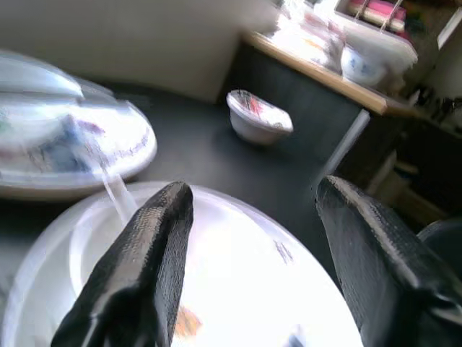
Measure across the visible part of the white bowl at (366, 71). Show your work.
Physical span ≈ 10.4 cm
Opposite edges: (341, 59), (381, 79)
Span in the image = √((381 - 341)² + (79 - 59)²) = 45 px
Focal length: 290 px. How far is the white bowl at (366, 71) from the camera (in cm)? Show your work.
Depth = focal length × physical span / span in the image = 290 × 10.4 / 45 = 67.0 cm
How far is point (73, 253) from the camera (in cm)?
17.4
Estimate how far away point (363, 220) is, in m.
0.072
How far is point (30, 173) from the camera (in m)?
0.249
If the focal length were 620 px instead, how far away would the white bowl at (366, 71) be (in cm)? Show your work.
Depth = focal length × physical span / span in the image = 620 × 10.4 / 45 = 143.3 cm
